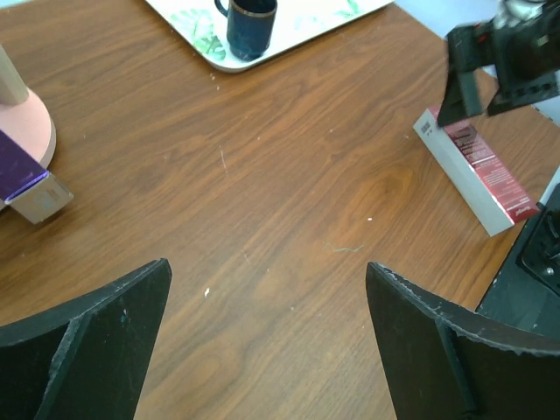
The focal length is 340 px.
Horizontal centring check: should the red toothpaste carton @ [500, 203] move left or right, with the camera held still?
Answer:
left
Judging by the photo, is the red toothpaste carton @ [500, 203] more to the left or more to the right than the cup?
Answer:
right
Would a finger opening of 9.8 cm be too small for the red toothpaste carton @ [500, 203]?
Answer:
No.
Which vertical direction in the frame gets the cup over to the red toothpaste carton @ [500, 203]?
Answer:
down
